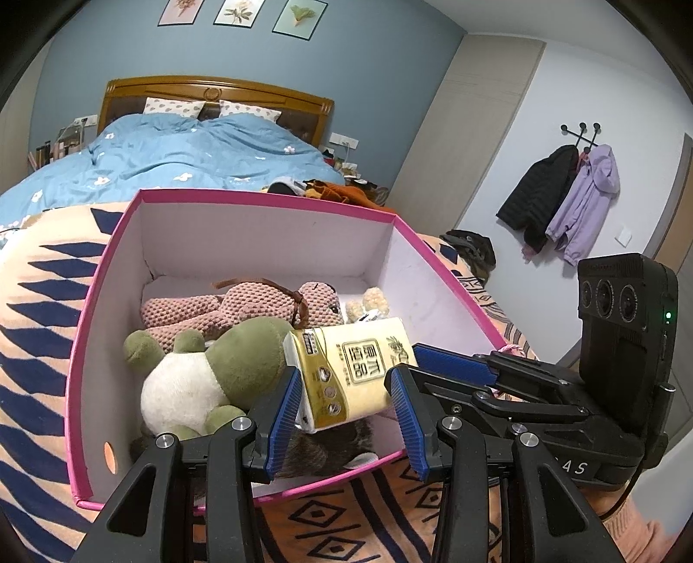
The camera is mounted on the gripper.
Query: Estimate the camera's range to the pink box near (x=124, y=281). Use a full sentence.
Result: Looking through the camera, the pink box near (x=124, y=281) is about 5.9 inches away.
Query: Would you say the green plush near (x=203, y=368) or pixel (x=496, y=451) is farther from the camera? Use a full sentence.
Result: Comparing how far the green plush near (x=203, y=368) and pixel (x=496, y=451) are from the camera, the farther is the green plush near (x=203, y=368).
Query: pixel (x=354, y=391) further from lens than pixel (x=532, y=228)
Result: No.
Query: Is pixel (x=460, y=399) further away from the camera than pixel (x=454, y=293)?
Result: No.
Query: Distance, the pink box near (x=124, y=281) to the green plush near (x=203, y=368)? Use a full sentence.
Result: The Euclidean distance from the pink box near (x=124, y=281) to the green plush near (x=203, y=368) measures 4.1 inches.
